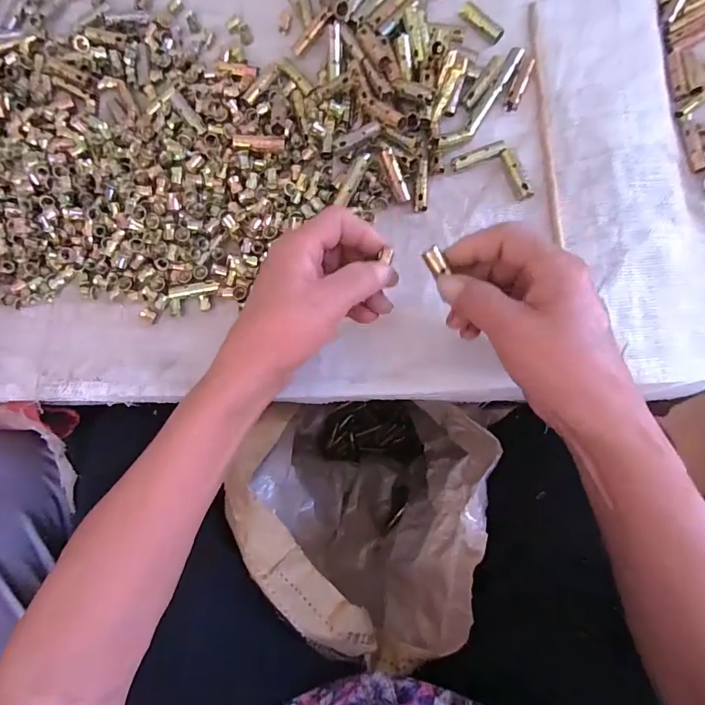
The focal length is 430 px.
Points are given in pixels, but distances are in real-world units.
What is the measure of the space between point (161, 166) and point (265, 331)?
0.647 ft

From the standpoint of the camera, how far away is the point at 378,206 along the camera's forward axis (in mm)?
356

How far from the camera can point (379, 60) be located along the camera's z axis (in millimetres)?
354

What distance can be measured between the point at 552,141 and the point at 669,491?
263 mm

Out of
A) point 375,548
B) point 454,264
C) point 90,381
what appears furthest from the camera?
point 375,548

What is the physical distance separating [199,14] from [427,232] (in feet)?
0.96

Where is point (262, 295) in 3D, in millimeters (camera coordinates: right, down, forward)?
(-55, -33, 251)

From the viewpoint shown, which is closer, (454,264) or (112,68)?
(454,264)

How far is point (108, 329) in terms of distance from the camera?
336 millimetres

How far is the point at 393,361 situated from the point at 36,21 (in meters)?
0.45

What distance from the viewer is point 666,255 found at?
1.114 ft

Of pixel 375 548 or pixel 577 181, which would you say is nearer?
pixel 577 181

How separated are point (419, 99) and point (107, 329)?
30.3cm

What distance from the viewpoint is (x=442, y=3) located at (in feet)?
1.29

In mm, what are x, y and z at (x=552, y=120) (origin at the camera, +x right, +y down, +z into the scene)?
(150, -178, 365)

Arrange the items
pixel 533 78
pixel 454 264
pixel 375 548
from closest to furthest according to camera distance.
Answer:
pixel 454 264
pixel 533 78
pixel 375 548

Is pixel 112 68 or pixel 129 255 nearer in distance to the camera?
pixel 129 255

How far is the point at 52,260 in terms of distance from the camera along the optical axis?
0.34 metres

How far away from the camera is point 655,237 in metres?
0.34

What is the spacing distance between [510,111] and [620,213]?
117 mm

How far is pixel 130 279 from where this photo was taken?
340 millimetres

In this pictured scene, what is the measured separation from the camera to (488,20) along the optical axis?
0.38 meters

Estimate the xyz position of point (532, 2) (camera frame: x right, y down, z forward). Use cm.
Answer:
(14.2, -28.6, 39.0)
